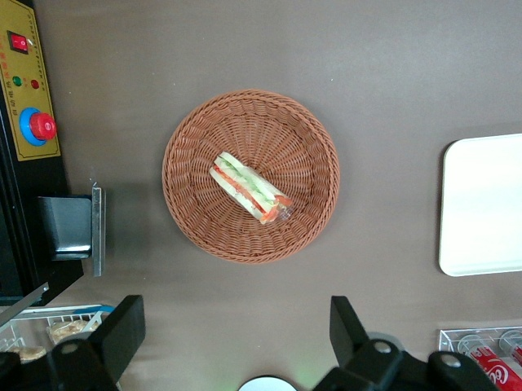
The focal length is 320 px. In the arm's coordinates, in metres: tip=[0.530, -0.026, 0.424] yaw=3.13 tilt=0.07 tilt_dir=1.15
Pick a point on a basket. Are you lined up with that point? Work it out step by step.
Basket: at (262, 126)
Going straight down, the gripper lands at: (259, 184)
Error right in the picture ≈ 0.002 m
Error up in the picture ≈ 0.085 m
Picture right, in the arm's axes = (cos(yaw), sin(yaw)) = (cos(3.13), sin(3.13)) = (-1.000, 0.012)
Picture up, in the arm's axes = (-sin(yaw), cos(yaw)) = (-0.012, -1.000)
Move = error right * picture right + error up * picture up = 0.002 * (-1.000, 0.012) + 0.085 * (-0.012, -1.000) = (-0.003, -0.085) m
Target = tip + move = (0.530, -0.026) + (-0.003, -0.085) = (0.527, -0.111) m
Length of the move = sqrt((-0.003)^2 + (-0.085)^2) = 0.085 m
Lined up (within 0.02 m)? 0.085 >= 0.02, so no
